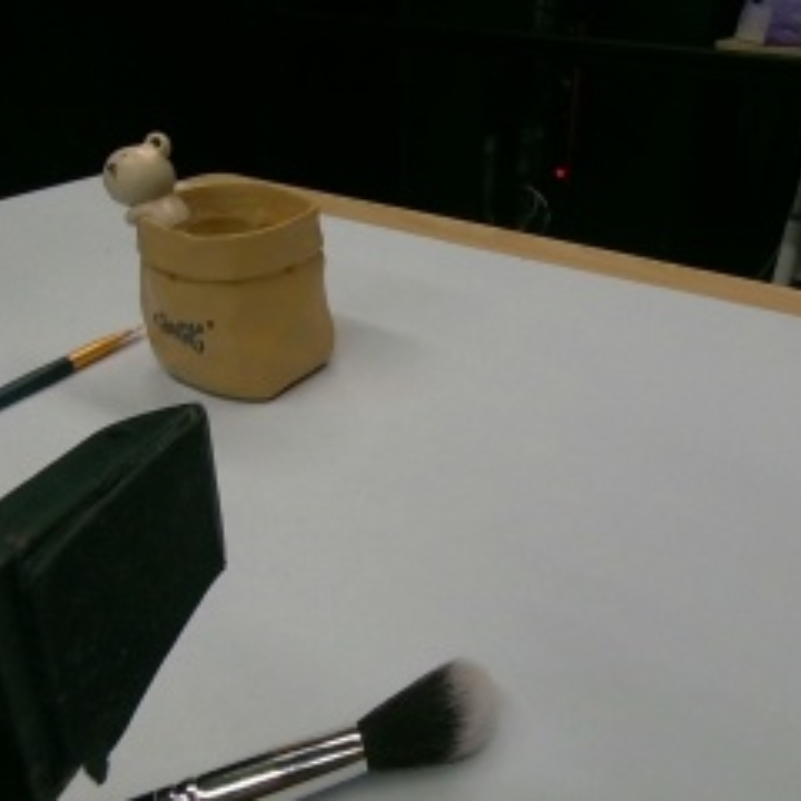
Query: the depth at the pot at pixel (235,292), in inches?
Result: It's roughly 11in from the lens.
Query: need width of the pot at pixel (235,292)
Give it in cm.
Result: Roughly 8cm.
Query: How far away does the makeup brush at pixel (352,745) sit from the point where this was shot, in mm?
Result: It's about 168mm away.
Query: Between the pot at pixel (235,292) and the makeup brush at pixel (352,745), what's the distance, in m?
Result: Roughly 0.19m.
